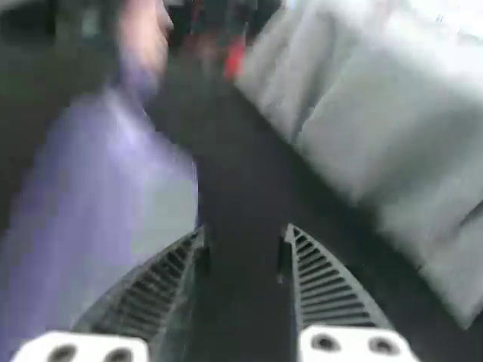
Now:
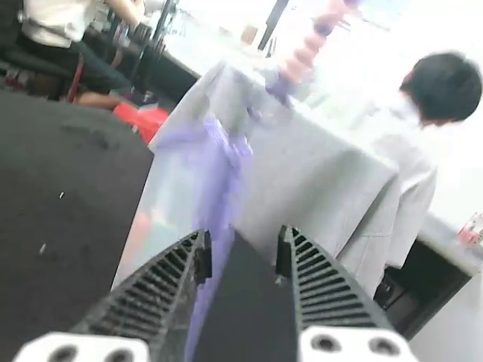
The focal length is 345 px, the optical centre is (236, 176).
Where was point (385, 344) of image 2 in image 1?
on the gripper
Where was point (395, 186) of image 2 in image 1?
out of view
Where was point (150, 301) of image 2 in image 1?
on the gripper
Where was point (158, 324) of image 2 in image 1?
on the gripper
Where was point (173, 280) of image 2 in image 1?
on the gripper
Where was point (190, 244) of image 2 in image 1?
on the gripper
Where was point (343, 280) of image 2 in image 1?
on the gripper
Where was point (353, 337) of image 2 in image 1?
on the gripper
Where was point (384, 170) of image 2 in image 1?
out of view
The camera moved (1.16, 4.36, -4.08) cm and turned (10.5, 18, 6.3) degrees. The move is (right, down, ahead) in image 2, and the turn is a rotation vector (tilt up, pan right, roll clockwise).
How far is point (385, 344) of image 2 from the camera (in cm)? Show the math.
In image 1: it moves with the camera, so can't triangulate
Depth ≈ 7.7 cm
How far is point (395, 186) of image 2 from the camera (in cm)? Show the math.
In image 1: out of view, so can't triangulate
Depth ≈ 57.3 cm
